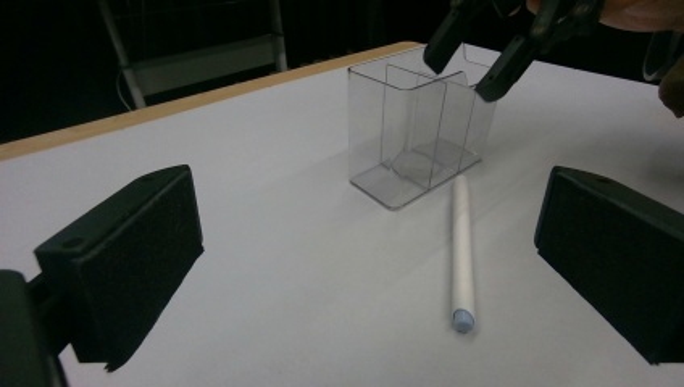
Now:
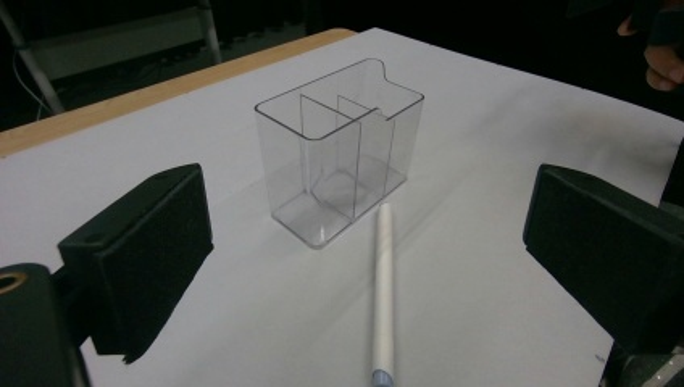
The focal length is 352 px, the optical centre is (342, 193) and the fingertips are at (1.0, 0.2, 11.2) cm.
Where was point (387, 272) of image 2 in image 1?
[465, 231]
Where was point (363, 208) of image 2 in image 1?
[439, 180]
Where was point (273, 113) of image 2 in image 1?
[365, 72]
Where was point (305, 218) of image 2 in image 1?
[383, 185]
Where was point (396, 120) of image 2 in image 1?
[476, 91]
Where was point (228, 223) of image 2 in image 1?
[307, 187]
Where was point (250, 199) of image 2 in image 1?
[329, 168]
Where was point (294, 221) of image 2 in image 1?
[372, 187]
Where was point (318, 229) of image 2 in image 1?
[396, 194]
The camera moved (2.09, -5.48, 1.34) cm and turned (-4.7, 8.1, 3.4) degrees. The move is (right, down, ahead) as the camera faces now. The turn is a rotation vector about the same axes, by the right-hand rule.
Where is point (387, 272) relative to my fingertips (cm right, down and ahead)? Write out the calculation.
In image 1: (465, 231)
Lens distortion: small
Corrected for the turn = (465, 231) rotated by (4.7, -8.1, -3.4) degrees = (412, 195)
Shift in y = 195 - 272 = -77 px
Pixels from centre = 195 - 193 = 2 px
Depth = (focal length · move down - pixels from centre · move ahead) / shift = (352 · (-5.48) - 2 · 1.34) / (-77) = (-1928.96 - 2.68) / (-77) = -1931.64 / (-77) = 25.1 cm
Right of the camera = (x - centre x) · depth / focal length = (387 - 342) · 25.1 / 352 = 3.2 cm
Down from the camera = (y - centre y) · depth / focal length = (272 - 193) · 25.1 / 352 = 5.6 cm
From the fingertips = (right, down, depth) - fingertips = (3.2, 5.6, 25.1) - (1.0, 0.2, 11.2) = (2.2, 5.4, 13.9) cm
If I closed now, would that point be between the fingertips? no
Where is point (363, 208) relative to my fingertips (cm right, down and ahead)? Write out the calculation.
In image 1: (439, 180)
Lens distortion: small
Corrected for the turn = (439, 180) rotated by (4.7, -8.1, -3.4) degrees = (386, 148)
Shift in y = 148 - 208 = -60 px
Pixels from centre = 148 - 193 = -45 px
Depth = (focal length · move down - pixels from centre · move ahead) / shift = (352 · (-5.48) - (-45) · 1.34) / (-60) = (-1928.96 - (-60.3)) / (-60) = -1868.66 / (-60) = 31.1 cm
Right of the camera = (x - centre x) · depth / focal length = (363 - 342) · 31.1 / 352 = 1.9 cm
Down from the camera = (y - centre y) · depth / focal length = (208 - 193) · 31.1 / 352 = 1.3 cm
From the fingertips = (right, down, depth) - fingertips = (1.9, 1.3, 31.1) - (1.0, 0.2, 11.2) = (0.9, 1.1, 19.9) cm
If I closed now, would that point be between the fingertips? no
